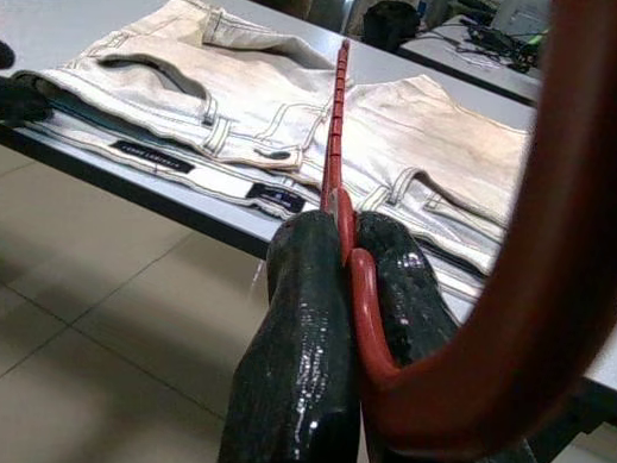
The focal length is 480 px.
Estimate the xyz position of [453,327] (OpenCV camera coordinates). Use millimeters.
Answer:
(19, 13, 65)

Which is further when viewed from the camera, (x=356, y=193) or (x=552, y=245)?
(x=356, y=193)

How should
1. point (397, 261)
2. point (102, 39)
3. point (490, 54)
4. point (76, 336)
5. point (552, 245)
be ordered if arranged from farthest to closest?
point (490, 54) → point (76, 336) → point (102, 39) → point (397, 261) → point (552, 245)

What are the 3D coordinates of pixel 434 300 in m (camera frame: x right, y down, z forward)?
(0.018, 0.010, 0.068)

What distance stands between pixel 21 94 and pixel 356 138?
0.272 meters

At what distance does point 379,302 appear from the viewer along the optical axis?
0.226 ft

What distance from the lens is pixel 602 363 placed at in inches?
12.06

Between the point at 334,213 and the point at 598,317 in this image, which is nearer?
the point at 598,317

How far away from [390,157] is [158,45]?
0.278 m

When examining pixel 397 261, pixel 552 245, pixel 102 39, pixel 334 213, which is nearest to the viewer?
pixel 552 245

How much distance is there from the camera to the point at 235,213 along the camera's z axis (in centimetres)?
31.5

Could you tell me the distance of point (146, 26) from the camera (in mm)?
562

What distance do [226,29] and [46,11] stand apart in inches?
7.79

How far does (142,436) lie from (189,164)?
2.308ft

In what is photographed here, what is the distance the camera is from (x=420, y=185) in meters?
0.400

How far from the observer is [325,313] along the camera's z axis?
6.5 cm

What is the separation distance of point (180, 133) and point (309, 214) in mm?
294

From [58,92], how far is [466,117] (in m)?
0.482

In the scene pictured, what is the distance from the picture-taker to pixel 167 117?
372 millimetres

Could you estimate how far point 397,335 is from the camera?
6.3 cm

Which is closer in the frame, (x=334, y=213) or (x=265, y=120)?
(x=334, y=213)

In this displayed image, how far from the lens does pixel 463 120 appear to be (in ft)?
2.032

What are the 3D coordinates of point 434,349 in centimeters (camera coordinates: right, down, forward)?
(1.6, 1.5, 6.2)
